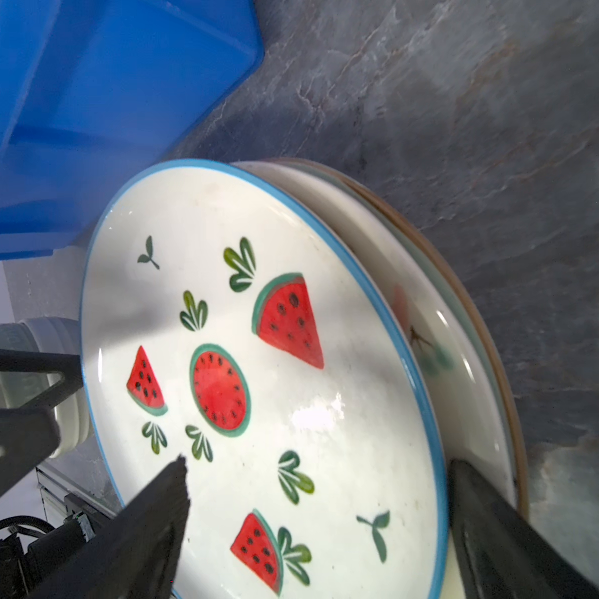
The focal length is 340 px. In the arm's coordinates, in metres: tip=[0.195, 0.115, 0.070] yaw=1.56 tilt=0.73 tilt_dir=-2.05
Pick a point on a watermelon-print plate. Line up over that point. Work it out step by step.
Watermelon-print plate: pixel (250, 367)
Going straight down, the gripper lands at: (358, 440)
Gap right in the image ≈ -0.052 m
Gap up in the image ≈ 0.011 m
Image right, in the arm's axes = (cos(yaw), sin(yaw)) = (cos(1.56), sin(1.56)) = (0.011, 1.000)
Image up, in the arm's axes = (-sin(yaw), cos(yaw)) = (-1.000, 0.011)
Move = gap right × image right + gap up × image up = -0.052 × (0.011, 1.000) + 0.011 × (-1.000, 0.011) = (-0.012, -0.052) m
New position = tip + move = (0.195, 0.115) + (-0.012, -0.052) = (0.183, 0.063) m
Length of the move = √((-0.012)² + (-0.052)²) = 0.053 m
Lined up to begin with (within 0.02 m)? 0.053 ≥ 0.02, so no
